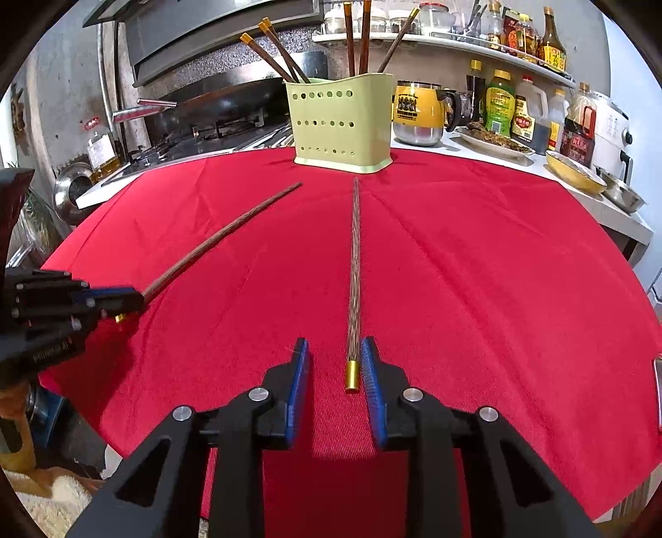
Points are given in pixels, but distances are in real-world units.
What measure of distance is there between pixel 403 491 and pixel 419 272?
13.8 cm

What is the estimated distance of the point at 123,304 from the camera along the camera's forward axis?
139 millimetres

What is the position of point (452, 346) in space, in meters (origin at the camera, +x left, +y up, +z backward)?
(-0.066, -0.035, -0.130)

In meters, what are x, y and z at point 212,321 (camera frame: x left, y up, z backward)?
(0.080, -0.025, -0.153)

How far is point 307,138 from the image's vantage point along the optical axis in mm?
321

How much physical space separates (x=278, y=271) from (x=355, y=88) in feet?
0.77

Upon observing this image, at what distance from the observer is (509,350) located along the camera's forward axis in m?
0.12

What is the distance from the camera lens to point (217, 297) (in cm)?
16.8

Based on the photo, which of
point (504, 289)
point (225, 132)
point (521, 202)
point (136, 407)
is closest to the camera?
point (136, 407)

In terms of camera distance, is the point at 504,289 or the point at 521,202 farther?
the point at 521,202

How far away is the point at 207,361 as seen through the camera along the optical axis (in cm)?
13.2

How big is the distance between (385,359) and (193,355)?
0.11 meters

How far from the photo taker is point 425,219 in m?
0.22

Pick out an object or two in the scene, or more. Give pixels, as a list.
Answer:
- kitchen counter (587, 198)

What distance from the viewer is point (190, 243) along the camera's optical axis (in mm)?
222

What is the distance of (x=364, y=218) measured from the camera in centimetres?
22.7

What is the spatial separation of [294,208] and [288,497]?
0.24m

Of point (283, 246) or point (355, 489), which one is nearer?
point (355, 489)
